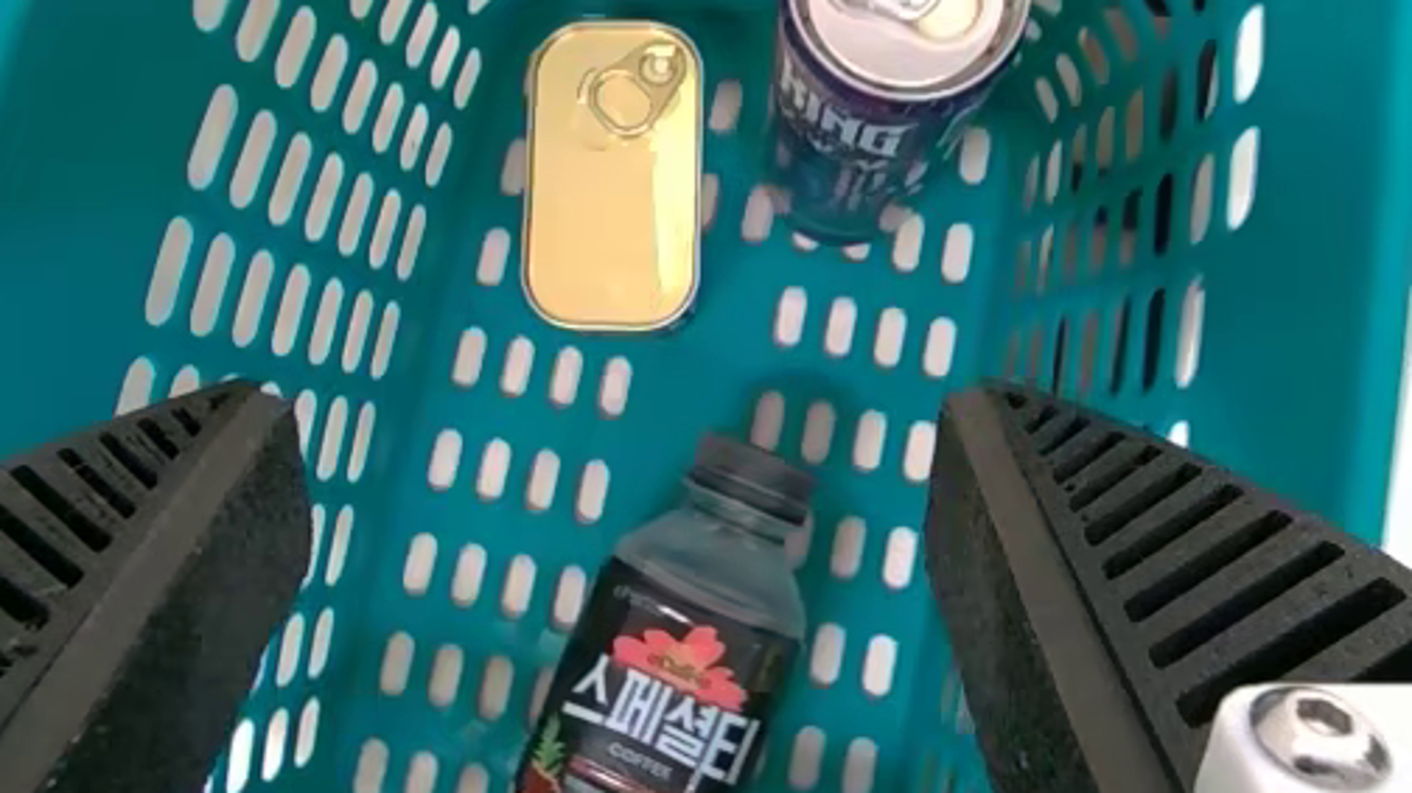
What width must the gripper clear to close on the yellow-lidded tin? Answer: 54 millimetres
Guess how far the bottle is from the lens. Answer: 309 millimetres
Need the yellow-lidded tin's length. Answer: 100 millimetres
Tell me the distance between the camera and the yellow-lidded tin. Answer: 344 millimetres
